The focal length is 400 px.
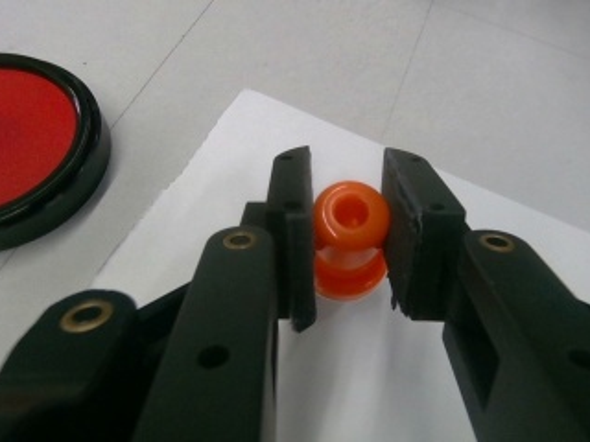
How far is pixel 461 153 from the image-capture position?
0.152 meters

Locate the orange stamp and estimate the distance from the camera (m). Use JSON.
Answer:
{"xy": [349, 238], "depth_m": 0.096}

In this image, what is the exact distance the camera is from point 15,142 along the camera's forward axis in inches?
4.97

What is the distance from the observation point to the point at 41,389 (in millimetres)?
46

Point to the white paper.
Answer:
(552, 255)

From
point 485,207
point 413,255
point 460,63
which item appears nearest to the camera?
point 413,255

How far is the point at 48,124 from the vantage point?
130mm

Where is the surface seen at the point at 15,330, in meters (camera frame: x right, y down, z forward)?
(-0.076, 0.030, 0.114)

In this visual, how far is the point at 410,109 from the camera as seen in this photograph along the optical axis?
0.160 meters

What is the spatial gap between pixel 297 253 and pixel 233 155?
7.4cm

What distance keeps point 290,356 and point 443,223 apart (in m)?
0.062

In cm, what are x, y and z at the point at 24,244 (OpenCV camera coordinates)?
(-8.1, 0.7, 12.5)

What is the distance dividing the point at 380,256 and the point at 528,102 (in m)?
0.118

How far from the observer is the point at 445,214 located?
0.076 meters

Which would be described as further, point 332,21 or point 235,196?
point 332,21

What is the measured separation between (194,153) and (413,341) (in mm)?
96

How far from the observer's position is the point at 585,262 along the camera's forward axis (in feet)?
0.445

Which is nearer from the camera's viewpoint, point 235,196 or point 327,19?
point 235,196

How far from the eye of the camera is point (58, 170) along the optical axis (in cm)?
12.2
